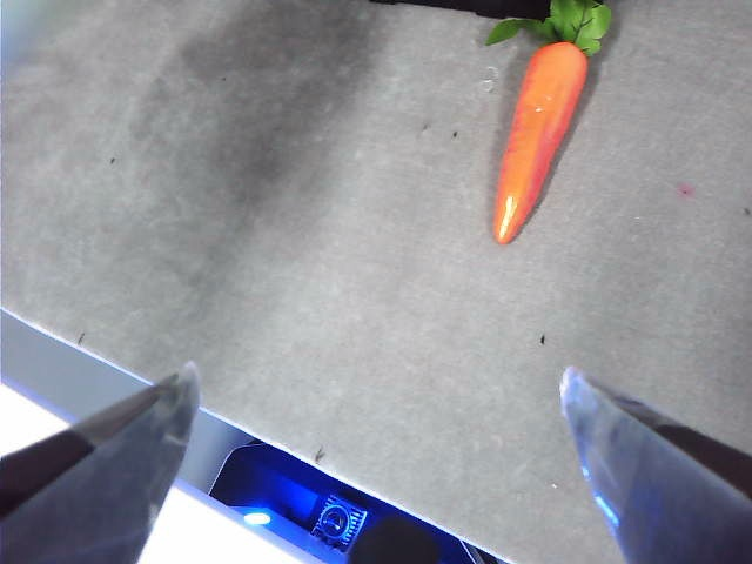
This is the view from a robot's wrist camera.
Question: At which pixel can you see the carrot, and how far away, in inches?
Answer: x=535, y=134, 13.6 inches

